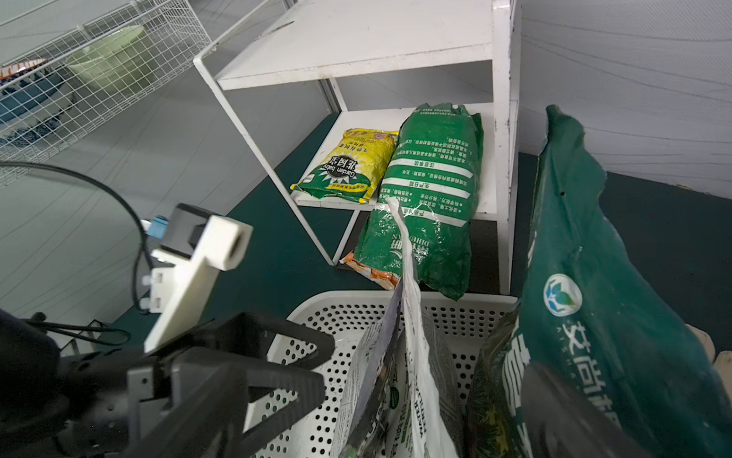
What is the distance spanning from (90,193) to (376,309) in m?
0.60

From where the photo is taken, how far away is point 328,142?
1.662 ft

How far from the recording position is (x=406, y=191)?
35.5 cm

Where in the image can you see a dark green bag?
[601, 269]

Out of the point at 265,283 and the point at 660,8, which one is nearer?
the point at 660,8

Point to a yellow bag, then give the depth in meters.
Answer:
(347, 166), 0.405 meters

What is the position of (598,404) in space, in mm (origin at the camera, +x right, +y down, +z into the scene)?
(79, 55, 109)

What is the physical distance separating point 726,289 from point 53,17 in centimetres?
101.9

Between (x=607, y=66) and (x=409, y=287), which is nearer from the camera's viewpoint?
(x=409, y=287)

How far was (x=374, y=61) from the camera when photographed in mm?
251

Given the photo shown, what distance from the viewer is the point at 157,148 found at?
0.67 meters

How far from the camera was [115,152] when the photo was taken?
0.62m

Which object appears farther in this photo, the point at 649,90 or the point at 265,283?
the point at 265,283

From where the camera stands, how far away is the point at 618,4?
0.39 metres

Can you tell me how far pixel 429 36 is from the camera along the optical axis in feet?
0.81

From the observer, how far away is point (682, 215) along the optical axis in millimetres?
462

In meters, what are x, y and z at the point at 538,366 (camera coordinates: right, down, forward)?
(0.049, 0.036, 0.091)

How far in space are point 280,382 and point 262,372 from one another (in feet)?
0.04

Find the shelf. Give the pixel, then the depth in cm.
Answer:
(357, 38), 29.3 cm

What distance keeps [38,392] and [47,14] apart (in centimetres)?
57.5
